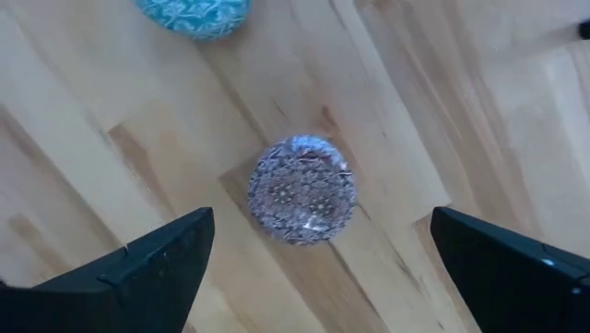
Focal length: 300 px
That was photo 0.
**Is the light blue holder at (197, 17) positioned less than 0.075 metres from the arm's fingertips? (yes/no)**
no

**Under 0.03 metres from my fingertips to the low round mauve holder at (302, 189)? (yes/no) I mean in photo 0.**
no

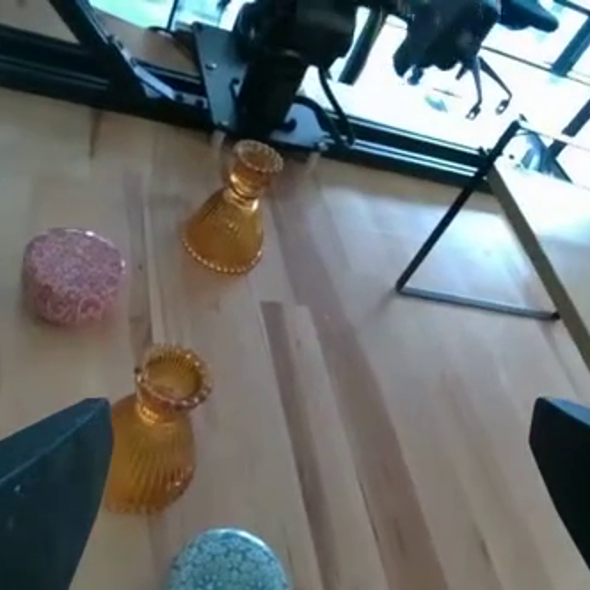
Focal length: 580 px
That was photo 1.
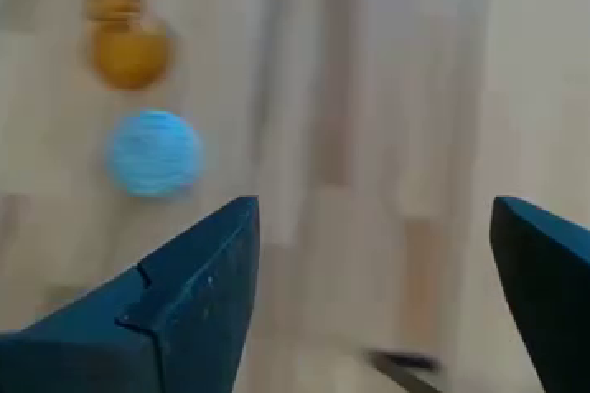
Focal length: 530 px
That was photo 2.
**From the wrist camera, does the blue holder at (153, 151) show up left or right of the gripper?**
left

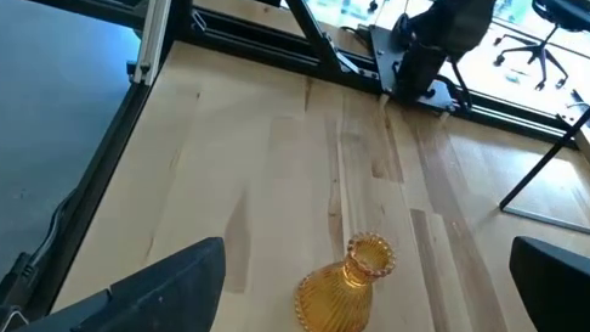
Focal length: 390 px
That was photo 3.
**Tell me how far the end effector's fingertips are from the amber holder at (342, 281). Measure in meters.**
about 0.216 metres

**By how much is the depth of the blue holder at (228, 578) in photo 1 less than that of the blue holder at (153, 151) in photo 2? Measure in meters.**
0.105 metres

